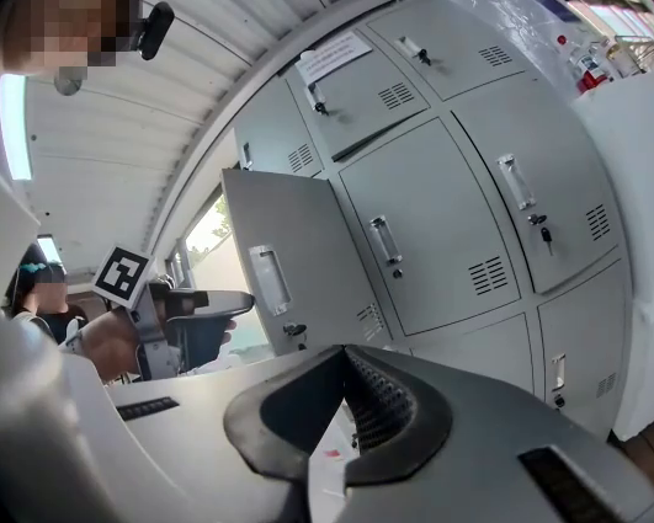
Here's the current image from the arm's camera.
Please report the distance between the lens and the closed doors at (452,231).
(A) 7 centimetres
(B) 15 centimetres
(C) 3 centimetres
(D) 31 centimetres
(D)

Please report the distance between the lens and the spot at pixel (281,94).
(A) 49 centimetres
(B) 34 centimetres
(A)

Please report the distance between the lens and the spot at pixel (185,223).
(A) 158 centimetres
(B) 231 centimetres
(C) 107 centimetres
(B)

